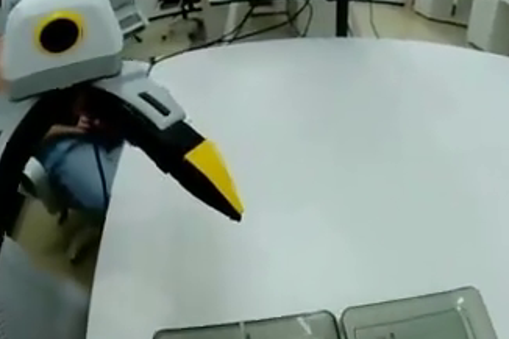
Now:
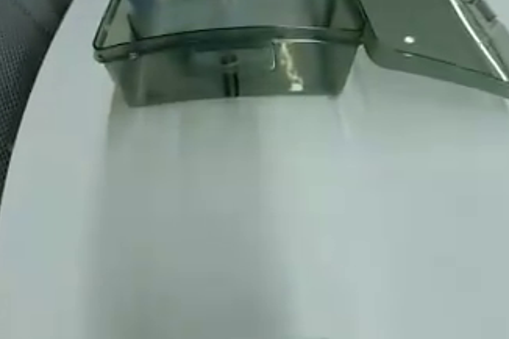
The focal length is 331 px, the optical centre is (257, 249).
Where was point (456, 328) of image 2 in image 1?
out of view
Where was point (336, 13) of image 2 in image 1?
out of view
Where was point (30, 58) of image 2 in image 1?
out of view
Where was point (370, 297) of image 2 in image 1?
out of view
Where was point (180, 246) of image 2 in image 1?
out of view
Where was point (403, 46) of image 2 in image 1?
out of view
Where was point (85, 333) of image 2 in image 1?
out of view
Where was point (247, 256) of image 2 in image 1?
out of view
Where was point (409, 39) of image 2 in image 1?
out of view
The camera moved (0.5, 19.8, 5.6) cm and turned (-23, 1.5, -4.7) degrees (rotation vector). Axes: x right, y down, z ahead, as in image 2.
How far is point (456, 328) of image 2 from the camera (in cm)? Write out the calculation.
Same point in image 1: out of view, so can't triangulate
Estimated depth ≈ 12.4 cm
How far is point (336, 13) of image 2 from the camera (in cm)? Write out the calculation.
Same point in image 1: out of view, so can't triangulate
Estimated depth ≈ 13.6 cm
